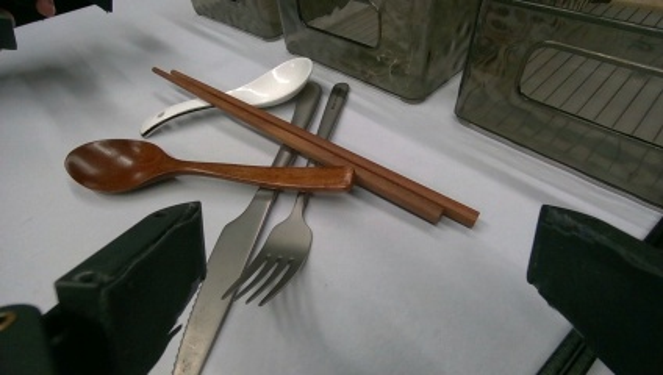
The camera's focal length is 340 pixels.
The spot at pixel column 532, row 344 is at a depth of 128 mm.
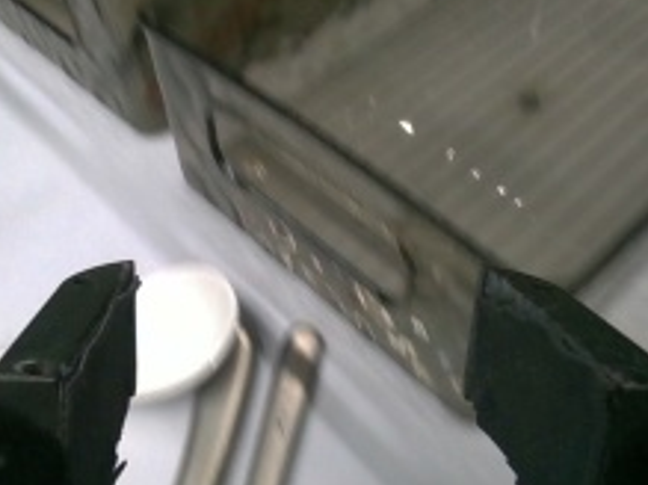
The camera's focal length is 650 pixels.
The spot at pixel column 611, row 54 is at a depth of 300 mm.
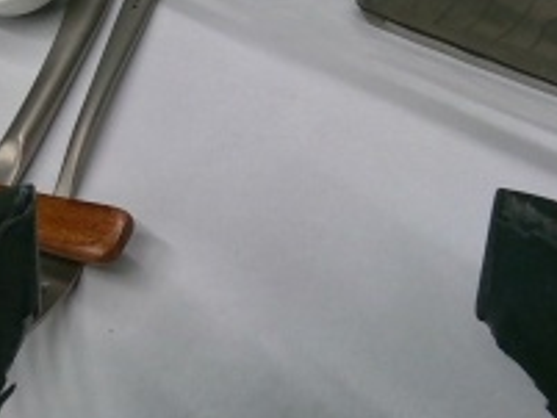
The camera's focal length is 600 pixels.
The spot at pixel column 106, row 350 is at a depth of 138 mm.
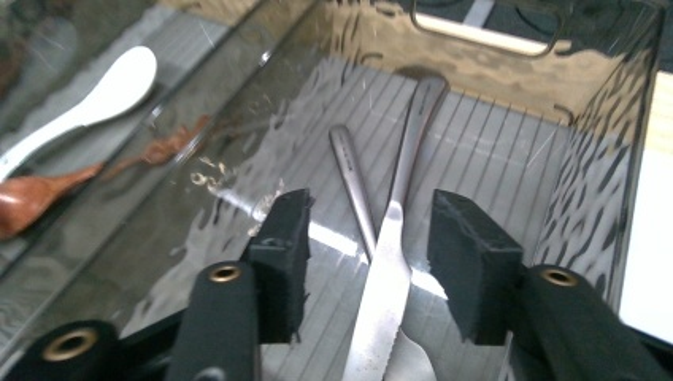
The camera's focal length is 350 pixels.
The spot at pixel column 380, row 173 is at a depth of 208 mm.
